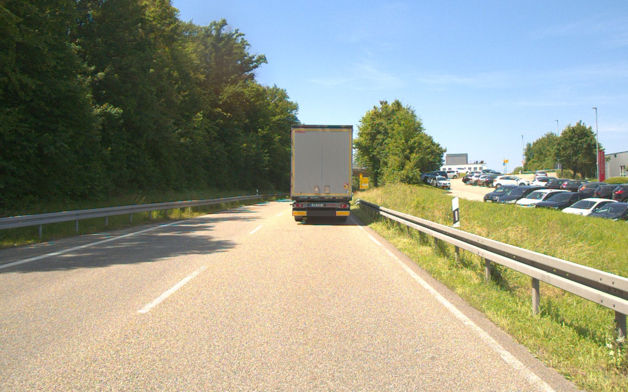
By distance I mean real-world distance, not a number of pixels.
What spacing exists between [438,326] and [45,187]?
22.9m

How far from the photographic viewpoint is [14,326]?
21.4 feet

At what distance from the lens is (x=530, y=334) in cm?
598

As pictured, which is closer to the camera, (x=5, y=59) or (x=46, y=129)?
(x=5, y=59)

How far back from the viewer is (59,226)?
2183 centimetres

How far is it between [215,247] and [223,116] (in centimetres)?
5120

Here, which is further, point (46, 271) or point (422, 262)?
point (422, 262)

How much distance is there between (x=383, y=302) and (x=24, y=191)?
20.2 meters

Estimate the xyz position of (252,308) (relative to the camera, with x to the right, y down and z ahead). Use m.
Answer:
(-0.78, 1.38, 7.40)

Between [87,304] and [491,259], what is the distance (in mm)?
5880

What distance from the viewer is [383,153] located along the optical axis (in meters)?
72.2

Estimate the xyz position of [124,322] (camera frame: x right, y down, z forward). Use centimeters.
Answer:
(-214, 137, 656)

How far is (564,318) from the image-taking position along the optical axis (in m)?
7.24

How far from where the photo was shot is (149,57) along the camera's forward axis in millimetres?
34001

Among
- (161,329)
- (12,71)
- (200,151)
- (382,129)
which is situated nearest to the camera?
(161,329)

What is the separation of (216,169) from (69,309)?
176 feet

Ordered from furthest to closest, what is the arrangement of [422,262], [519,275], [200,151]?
[200,151], [422,262], [519,275]

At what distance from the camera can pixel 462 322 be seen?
6607 mm

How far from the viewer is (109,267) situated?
36.4 feet

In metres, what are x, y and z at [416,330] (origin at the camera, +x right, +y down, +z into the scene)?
(1.13, 1.41, 6.29)

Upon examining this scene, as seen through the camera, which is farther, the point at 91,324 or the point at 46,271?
the point at 46,271

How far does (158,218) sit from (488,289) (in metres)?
21.2

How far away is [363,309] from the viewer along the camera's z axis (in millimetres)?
7331
